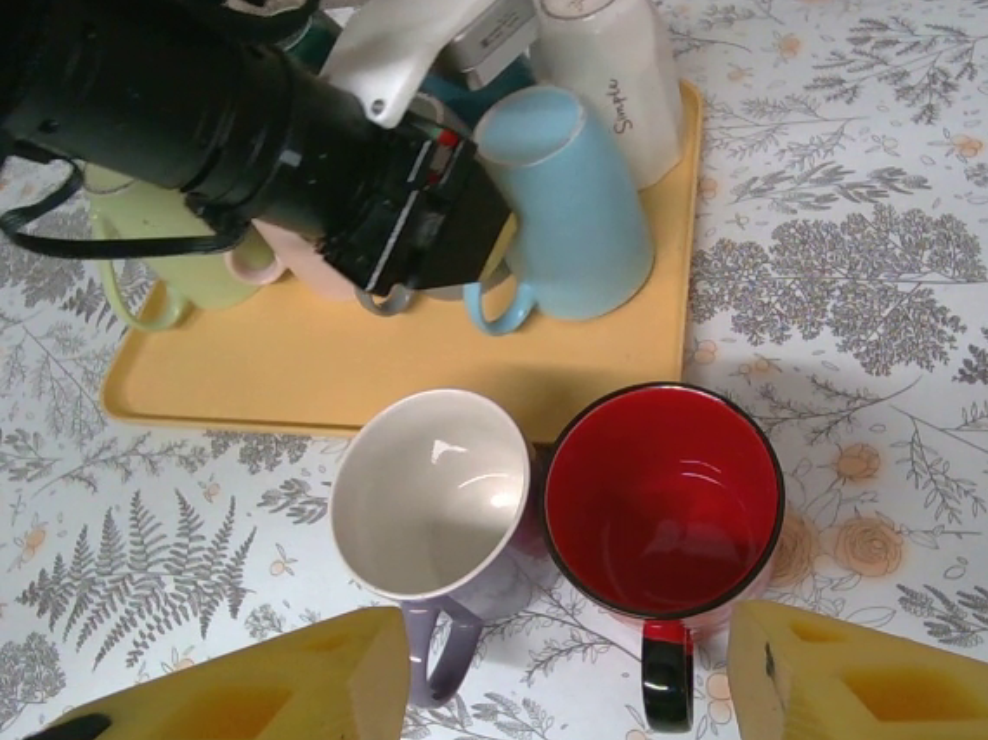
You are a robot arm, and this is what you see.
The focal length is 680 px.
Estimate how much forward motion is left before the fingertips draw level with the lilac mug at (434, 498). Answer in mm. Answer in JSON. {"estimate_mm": 201}
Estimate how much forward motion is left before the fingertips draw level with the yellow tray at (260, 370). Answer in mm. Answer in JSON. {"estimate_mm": 325}
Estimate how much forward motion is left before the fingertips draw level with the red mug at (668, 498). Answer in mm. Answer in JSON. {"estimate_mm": 197}
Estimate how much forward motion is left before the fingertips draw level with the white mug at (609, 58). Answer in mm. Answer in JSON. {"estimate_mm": 313}
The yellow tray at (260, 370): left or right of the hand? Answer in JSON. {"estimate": "left"}
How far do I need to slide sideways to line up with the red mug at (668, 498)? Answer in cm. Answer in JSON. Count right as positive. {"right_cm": 5.2}
